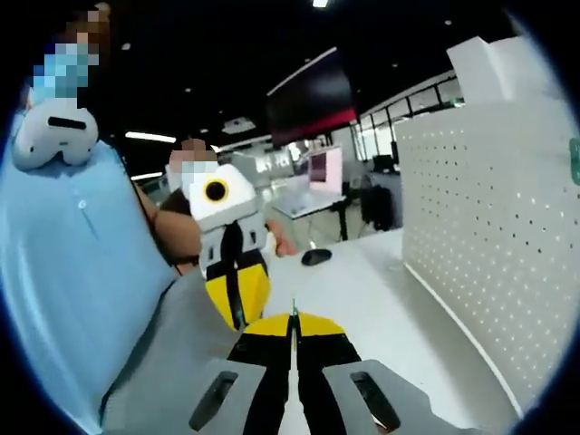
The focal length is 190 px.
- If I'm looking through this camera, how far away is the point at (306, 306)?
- 410 mm.
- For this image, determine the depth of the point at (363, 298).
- 393 mm.
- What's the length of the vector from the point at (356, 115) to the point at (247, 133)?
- 5584 mm.
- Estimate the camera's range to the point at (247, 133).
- 5349 mm.
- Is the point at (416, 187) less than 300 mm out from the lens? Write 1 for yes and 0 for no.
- 0
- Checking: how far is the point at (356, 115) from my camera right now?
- 583 mm.
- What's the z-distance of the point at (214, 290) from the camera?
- 138 mm.
